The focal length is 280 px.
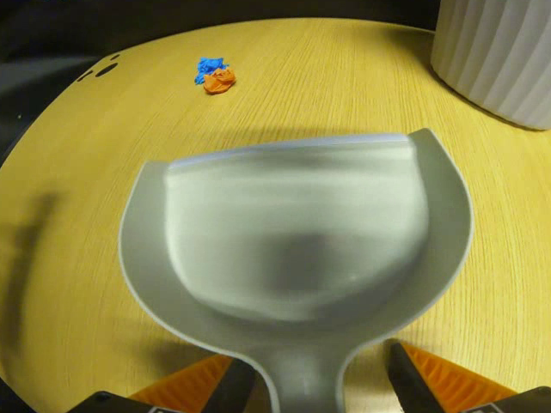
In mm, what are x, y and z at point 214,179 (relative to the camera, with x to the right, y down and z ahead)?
(-42, -22, 183)

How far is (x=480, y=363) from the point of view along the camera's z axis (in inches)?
3.90

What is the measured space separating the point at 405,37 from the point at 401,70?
0.142 metres

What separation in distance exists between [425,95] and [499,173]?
113 millimetres

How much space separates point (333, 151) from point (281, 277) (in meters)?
0.094

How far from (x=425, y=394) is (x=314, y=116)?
0.737 feet

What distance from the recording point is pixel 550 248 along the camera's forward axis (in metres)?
0.121

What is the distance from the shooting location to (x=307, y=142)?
0.172m

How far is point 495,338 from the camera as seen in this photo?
0.341 feet

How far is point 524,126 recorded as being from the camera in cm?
17.5

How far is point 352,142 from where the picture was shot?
0.554 feet

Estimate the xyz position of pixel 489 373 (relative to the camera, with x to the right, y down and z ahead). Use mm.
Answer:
(122, 109, 93)

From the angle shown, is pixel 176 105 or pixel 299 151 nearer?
pixel 299 151

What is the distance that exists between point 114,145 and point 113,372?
23.4 centimetres

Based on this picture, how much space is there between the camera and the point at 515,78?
0.140m

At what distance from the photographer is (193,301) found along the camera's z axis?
0.475 ft

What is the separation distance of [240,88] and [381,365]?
288mm

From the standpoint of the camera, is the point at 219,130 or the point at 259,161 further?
the point at 219,130

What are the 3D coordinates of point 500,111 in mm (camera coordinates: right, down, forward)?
(204, -113, 179)

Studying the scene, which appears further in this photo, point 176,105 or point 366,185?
point 176,105

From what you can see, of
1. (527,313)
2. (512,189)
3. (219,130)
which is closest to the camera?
(527,313)

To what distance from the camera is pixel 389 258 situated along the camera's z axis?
0.463 feet

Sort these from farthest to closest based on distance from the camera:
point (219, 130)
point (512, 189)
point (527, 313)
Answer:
point (219, 130)
point (512, 189)
point (527, 313)
